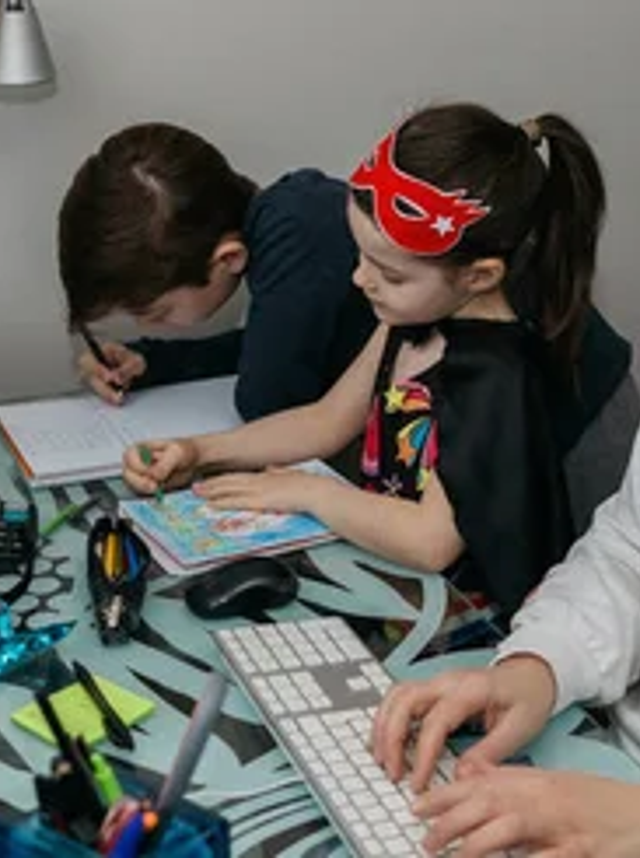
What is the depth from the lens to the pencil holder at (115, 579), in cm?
134.2
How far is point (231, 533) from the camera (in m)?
1.471
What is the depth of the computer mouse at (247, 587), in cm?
133.4
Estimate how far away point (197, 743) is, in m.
0.834
